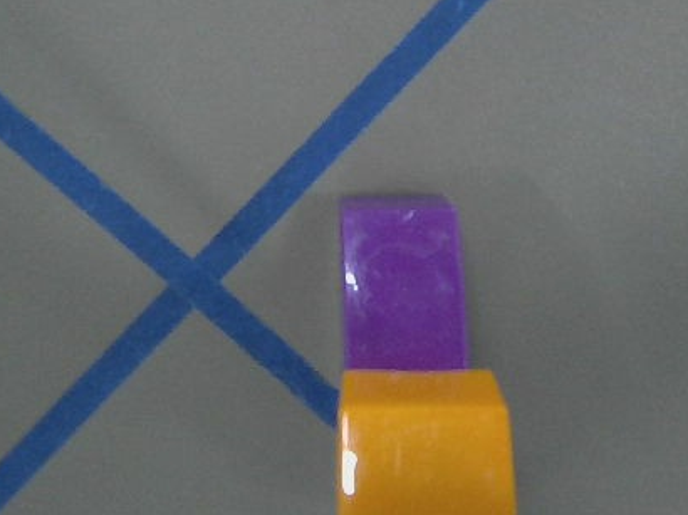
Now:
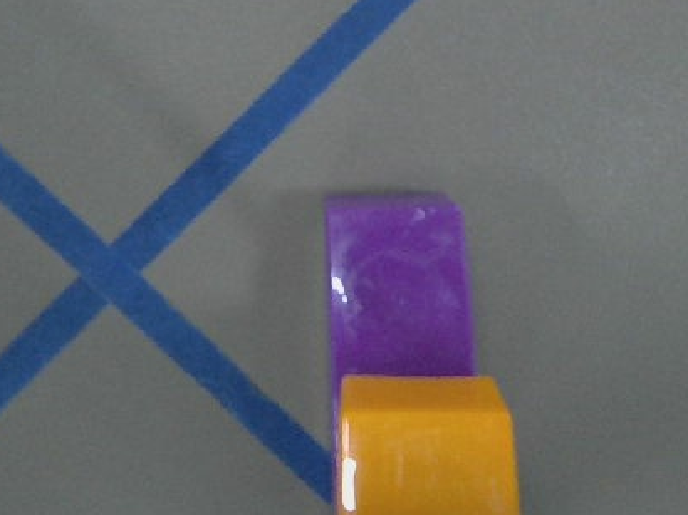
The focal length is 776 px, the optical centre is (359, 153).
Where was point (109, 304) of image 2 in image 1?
[194, 309]
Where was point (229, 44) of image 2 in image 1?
[289, 85]
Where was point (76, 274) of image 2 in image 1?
[165, 284]
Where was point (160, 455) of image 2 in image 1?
[240, 436]
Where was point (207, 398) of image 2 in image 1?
[279, 387]
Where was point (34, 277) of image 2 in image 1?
[130, 288]
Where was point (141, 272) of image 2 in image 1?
[221, 281]
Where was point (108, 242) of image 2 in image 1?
[191, 256]
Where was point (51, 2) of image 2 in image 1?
[137, 54]
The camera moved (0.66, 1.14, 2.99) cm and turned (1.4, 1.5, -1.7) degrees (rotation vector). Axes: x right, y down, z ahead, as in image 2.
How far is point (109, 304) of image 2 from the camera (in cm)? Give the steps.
In image 1: (194, 309)
Lens distortion: small
Corrected for the turn = (194, 309) rotated by (-1.4, -1.5, 1.7) degrees = (167, 324)
Shift in x = 167 - 109 = 58 px
Pixels from centre = 167 - 359 = -192 px
Depth = (focal length * move right - pixels from centre * move ahead) / shift = (776 * 0.66 - (-192) * 2.99) / 58 = (512.16 - (-574.08)) / 58 = 1086.24 / 58 = 18.7 cm
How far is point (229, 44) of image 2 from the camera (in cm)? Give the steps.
In image 1: (289, 85)
Lens distortion: small
Corrected for the turn = (289, 85) rotated by (-1.4, -1.5, 1.7) degrees = (270, 102)
Shift in y = 102 - 44 = 58 px
Pixels from centre = 102 - 153 = -51 px
Depth = (focal length * move down - pixels from centre * move ahead) / shift = (776 * 1.14 - (-51) * 2.99) / 58 = (884.64 - (-152.49)) / 58 = 1037.13 / 58 = 17.9 cm
